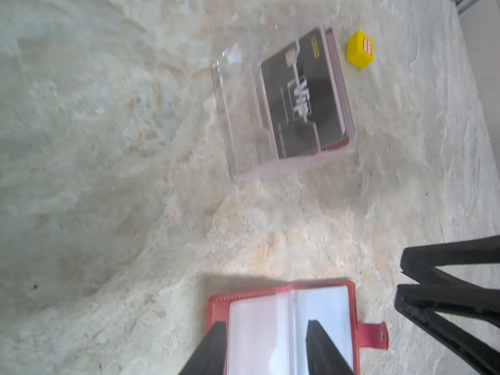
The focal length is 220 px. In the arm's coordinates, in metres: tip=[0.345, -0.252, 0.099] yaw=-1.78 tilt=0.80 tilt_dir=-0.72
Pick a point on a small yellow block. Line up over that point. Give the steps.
Small yellow block: at (360, 48)
Going straight down, the gripper lands at: (213, 298)
Error right in the image ≈ 0.167 m
Error up in the image ≈ 0.267 m
Image right, in the arm's axes = (cos(yaw), sin(yaw)) = (cos(-1.78), sin(-1.78)) = (-0.208, -0.978)
Image up, in the arm's axes = (-sin(yaw), cos(yaw)) = (0.978, -0.208)
Move = error right * image right + error up * image up = 0.167 * (-0.208, -0.978) + 0.267 * (0.978, -0.208) = (0.226, -0.219) m
Target = tip + move = (0.345, -0.252) + (0.226, -0.219) = (0.571, -0.471) m
Distance to move = sqrt(0.226^2 + (-0.219)^2) = 0.315 m
Already lined up (within 0.02 m)? 0.315 >= 0.02, so no
